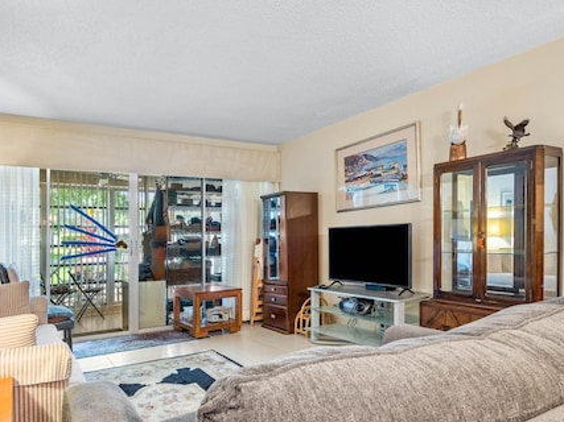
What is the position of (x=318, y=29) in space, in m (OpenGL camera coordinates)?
(0.22, 1.13, -2.50)

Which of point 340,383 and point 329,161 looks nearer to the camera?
point 340,383

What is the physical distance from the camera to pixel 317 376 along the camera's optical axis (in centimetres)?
60

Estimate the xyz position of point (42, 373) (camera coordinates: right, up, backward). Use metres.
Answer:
(-0.89, -0.61, -1.32)

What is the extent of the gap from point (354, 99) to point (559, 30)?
1.55 metres

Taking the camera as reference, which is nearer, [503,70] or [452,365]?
[452,365]

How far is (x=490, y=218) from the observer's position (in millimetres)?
2858

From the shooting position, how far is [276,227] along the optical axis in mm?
4852

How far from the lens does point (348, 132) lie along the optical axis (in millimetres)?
4470

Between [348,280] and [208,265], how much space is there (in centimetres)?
207

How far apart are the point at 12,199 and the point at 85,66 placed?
1980 millimetres

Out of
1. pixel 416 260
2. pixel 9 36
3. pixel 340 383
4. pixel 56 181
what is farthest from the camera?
pixel 56 181

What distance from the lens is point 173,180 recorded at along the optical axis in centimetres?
500

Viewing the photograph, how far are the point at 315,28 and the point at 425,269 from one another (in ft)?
7.57

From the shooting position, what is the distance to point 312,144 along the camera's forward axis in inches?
196

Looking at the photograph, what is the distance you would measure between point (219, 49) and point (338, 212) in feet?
8.06

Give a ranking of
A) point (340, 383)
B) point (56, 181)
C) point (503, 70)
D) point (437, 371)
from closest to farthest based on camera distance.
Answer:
point (340, 383), point (437, 371), point (503, 70), point (56, 181)

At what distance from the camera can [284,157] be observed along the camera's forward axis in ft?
18.0

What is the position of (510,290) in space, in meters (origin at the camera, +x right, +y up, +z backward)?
(1.50, -0.54, -2.73)

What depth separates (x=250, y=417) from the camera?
51 cm

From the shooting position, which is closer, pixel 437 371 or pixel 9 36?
pixel 437 371

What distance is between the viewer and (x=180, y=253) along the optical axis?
16.6 ft

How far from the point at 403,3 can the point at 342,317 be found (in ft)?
10.4
